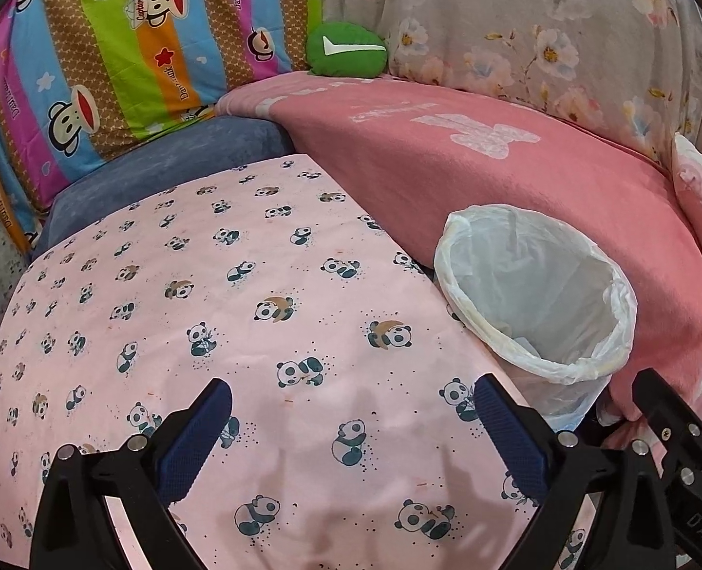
[request] Out of the spot at pixel (224, 337) and the spot at pixel (556, 450), which is closer in? Return JSON.
[reply] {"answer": "spot at pixel (556, 450)"}
[request] which is deeper the spot at pixel (339, 105) or the spot at pixel (562, 253)
Return JSON.
[reply] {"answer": "spot at pixel (339, 105)"}
[request] The spot at pixel (562, 253) from the spot at pixel (339, 105), distance? [millimetres] A rough figure will do. Return JSON.
[reply] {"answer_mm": 582}
[request] Find how much deeper the spot at pixel (350, 303) is than the spot at pixel (226, 519) in this image. [millimetres] A rough figure will do. Return JSON.
[reply] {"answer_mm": 126}
